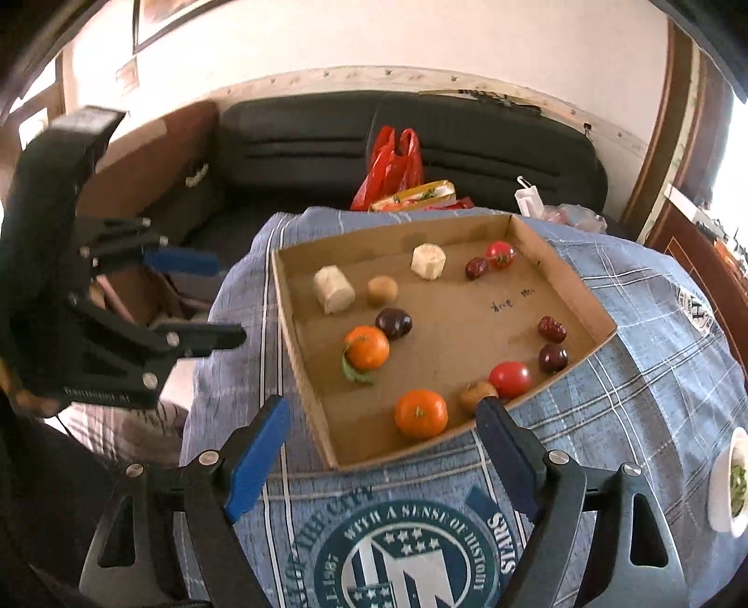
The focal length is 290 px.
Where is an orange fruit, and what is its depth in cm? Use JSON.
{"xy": [421, 416], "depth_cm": 17.7}
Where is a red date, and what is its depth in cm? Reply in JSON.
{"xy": [551, 330], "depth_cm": 24.5}
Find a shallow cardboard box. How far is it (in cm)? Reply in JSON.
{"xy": [468, 326], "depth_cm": 25.8}
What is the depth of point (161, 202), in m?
0.92
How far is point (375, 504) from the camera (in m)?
0.17
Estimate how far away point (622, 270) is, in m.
0.33
